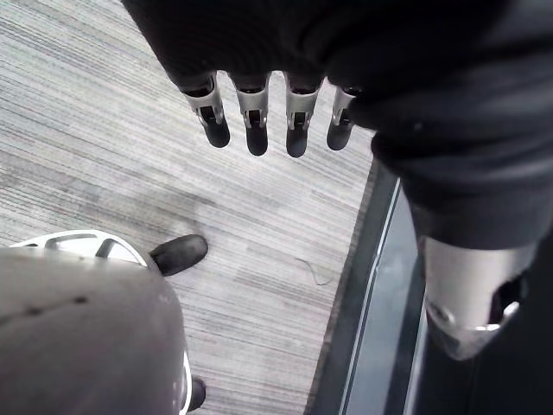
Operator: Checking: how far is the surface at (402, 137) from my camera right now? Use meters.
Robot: about 0.064 m
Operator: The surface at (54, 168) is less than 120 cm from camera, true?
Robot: yes
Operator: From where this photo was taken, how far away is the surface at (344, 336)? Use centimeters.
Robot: about 59.1 cm
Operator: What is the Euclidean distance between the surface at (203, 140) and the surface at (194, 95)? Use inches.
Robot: about 20.8 in
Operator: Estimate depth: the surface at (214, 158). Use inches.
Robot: about 24.5 in
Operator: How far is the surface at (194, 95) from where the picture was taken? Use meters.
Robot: about 0.123 m
